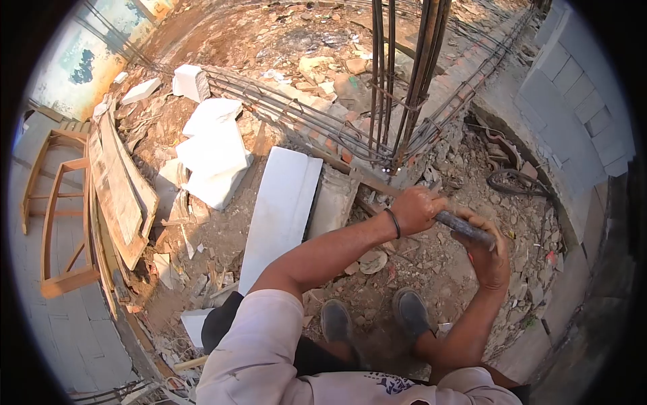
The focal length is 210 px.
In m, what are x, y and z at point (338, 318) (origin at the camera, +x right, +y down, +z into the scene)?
(0.039, 0.347, 0.588)

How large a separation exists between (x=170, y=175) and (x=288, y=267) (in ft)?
2.789

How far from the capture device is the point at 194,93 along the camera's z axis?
31.02 inches

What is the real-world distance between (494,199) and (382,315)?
59.9 centimetres

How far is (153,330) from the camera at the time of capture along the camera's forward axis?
84.8cm

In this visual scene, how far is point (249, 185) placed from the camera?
808mm

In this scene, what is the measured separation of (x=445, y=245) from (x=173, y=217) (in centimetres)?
113.3

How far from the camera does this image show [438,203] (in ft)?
1.086

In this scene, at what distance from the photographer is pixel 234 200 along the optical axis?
2.632ft

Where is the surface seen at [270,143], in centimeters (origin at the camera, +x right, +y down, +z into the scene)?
(-25.1, -29.1, 87.2)

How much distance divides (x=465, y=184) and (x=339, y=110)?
1.825ft

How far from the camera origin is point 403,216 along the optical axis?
0.361m

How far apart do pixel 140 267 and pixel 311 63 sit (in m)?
1.482

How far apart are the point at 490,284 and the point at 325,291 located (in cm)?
54.5

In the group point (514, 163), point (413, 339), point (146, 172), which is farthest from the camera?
point (146, 172)

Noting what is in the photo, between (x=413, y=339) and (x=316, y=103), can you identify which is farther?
(x=316, y=103)

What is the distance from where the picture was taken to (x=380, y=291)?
633 mm

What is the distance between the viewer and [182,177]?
2.577 ft

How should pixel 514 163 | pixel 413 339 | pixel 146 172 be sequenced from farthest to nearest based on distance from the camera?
1. pixel 146 172
2. pixel 514 163
3. pixel 413 339

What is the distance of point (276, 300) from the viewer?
257mm

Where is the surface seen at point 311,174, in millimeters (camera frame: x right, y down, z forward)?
(-53, -120, 740)

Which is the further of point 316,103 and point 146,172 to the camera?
point 146,172
